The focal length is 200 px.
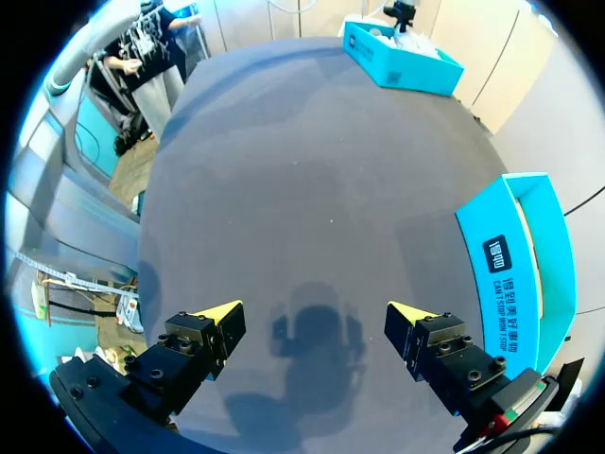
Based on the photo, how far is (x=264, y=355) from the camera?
0.813ft

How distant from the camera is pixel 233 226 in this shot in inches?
12.16

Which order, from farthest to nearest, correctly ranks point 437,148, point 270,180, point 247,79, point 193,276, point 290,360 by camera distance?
point 247,79 > point 437,148 > point 270,180 > point 193,276 > point 290,360

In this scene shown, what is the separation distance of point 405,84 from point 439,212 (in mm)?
420

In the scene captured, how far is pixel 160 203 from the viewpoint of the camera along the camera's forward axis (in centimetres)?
32.4

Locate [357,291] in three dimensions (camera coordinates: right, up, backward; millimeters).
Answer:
(62, -86, -278)

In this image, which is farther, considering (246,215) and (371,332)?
(246,215)

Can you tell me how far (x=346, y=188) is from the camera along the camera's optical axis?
1.082 feet

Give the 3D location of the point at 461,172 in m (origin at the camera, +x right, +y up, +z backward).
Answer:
(0.334, 0.137, -0.350)

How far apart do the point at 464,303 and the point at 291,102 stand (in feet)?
1.855

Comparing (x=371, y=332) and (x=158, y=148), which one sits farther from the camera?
(x=158, y=148)

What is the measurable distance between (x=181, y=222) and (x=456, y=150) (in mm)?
627

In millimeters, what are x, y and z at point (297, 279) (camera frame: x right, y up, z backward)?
(-27, -68, -284)

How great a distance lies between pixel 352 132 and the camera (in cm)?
37.2

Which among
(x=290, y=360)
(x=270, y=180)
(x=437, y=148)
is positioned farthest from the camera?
(x=437, y=148)

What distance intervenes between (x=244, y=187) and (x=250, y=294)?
183 mm

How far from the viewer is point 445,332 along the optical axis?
2.46 inches

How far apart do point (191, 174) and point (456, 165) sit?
1.910 feet

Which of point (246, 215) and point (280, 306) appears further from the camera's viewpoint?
point (246, 215)

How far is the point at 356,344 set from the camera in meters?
0.253

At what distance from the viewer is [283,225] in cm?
30.9

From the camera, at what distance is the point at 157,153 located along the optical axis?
0.371m

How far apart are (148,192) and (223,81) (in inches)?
17.20
